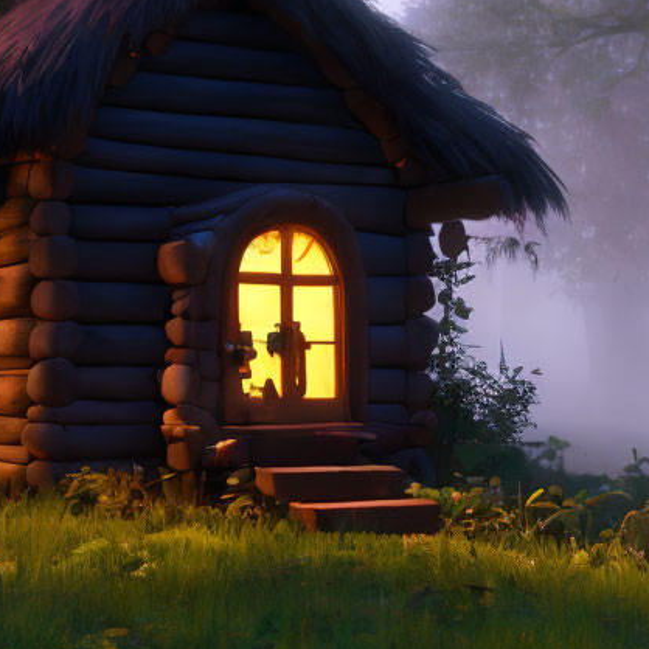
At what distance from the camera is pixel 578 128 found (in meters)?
30.7

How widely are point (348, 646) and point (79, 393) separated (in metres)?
5.25

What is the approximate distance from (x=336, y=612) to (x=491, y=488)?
392 centimetres

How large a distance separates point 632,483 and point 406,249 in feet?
8.93

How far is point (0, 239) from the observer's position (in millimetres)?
10204

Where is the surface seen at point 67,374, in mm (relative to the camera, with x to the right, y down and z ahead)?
(-1874, 367, 9570)

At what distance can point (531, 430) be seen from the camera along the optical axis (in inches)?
1220

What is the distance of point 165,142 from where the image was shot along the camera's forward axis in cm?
1016

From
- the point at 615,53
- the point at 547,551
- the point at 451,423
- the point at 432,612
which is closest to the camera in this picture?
the point at 432,612

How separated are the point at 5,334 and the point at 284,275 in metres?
2.28

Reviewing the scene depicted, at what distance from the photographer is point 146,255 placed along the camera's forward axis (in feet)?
32.8

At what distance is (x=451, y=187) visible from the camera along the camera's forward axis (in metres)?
11.0

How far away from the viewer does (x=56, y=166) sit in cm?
958

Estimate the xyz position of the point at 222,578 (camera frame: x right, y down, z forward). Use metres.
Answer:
(-0.49, 1.22, 6.40)

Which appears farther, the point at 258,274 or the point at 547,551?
the point at 258,274

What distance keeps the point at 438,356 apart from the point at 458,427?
0.77m

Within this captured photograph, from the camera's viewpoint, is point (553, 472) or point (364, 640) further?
point (553, 472)

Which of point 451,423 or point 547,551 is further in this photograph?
point 451,423

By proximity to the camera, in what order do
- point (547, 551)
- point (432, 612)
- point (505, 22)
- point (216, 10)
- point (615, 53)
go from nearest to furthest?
1. point (432, 612)
2. point (547, 551)
3. point (216, 10)
4. point (505, 22)
5. point (615, 53)

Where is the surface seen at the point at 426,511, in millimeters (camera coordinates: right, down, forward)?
(683, 1256, 8909)

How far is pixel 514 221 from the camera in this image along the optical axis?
11.3 meters

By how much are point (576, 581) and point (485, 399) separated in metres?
6.00

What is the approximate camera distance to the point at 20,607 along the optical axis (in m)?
5.53
